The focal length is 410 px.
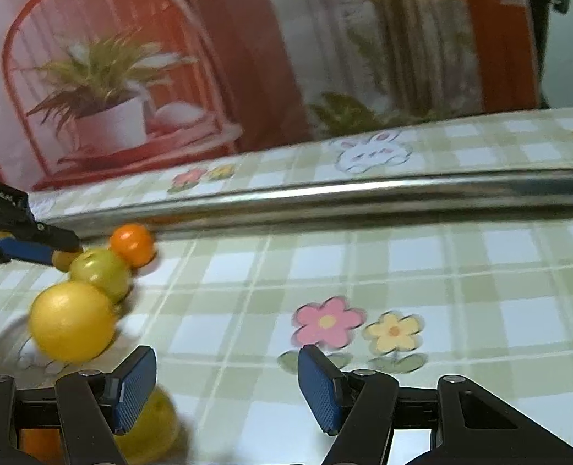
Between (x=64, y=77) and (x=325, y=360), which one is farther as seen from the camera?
(x=64, y=77)

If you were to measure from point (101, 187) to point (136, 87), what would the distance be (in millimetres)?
213

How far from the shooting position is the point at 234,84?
0.626m

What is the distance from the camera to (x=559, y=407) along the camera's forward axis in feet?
0.491

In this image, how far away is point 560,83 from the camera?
2.452 feet

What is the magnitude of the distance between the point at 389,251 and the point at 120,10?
56.4 cm

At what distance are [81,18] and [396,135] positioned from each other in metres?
0.531

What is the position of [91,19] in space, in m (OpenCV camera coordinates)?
(-0.304, -0.358, 0.556)

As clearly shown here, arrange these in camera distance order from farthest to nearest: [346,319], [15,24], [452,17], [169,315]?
[15,24]
[452,17]
[169,315]
[346,319]

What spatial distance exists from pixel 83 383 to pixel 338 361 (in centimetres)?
15.2

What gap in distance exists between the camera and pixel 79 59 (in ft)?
1.974

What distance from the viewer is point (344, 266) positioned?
0.270 m

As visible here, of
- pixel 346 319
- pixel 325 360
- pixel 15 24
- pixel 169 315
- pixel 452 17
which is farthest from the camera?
pixel 15 24

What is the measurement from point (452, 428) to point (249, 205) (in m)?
0.266

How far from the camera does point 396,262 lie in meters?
0.260

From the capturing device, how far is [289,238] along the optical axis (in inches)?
12.23

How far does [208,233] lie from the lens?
1.134 ft

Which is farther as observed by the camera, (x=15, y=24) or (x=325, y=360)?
(x=15, y=24)

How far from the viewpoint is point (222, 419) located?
0.197 m

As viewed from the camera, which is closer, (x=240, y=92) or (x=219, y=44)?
(x=219, y=44)

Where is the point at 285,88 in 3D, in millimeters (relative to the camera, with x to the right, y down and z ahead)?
(4, -227, 624)

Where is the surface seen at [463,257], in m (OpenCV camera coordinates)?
(0.113, 0.014, 0.246)

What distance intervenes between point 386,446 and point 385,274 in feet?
0.634
